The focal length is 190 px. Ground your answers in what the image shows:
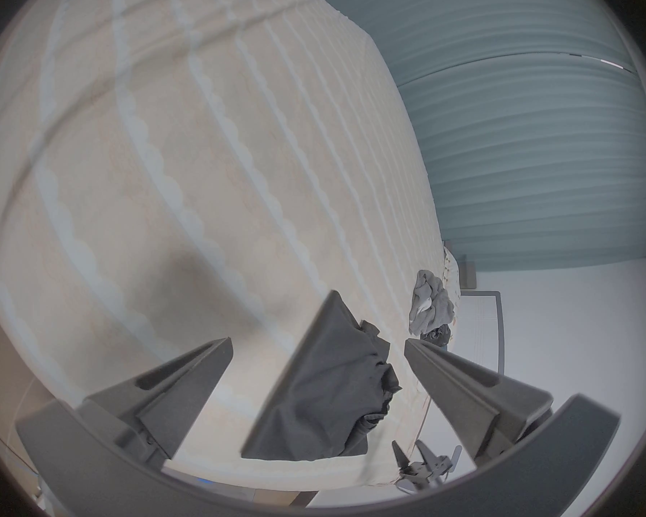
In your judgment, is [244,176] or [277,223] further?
[277,223]

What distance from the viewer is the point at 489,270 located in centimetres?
141.1

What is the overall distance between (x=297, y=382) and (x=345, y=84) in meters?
0.53

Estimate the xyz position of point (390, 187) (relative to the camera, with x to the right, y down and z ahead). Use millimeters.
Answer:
(171, -177, 440)

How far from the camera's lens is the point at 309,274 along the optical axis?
8.51 inches

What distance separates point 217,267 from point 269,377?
11.8cm

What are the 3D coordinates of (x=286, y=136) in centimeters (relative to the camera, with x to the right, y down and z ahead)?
(-4.3, -14.4, 19.5)

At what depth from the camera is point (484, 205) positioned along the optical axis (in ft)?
3.84

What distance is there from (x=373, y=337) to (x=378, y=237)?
18.6 centimetres

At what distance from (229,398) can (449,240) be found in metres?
1.89

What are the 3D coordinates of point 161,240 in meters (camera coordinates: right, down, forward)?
(-0.110, -0.011, 0.102)

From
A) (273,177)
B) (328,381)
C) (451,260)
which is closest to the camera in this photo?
(273,177)

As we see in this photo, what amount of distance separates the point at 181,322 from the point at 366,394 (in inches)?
12.29

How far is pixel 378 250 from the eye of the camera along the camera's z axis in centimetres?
35.9

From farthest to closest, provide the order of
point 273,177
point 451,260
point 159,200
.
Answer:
1. point 451,260
2. point 273,177
3. point 159,200

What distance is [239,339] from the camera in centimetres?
14.5

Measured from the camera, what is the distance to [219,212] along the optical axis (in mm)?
138

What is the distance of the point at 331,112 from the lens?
266mm

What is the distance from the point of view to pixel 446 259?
48.84 inches

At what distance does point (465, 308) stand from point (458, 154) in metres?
1.16

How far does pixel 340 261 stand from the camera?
0.860 ft

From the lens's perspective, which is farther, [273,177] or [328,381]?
[328,381]

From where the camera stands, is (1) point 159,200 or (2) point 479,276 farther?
(2) point 479,276
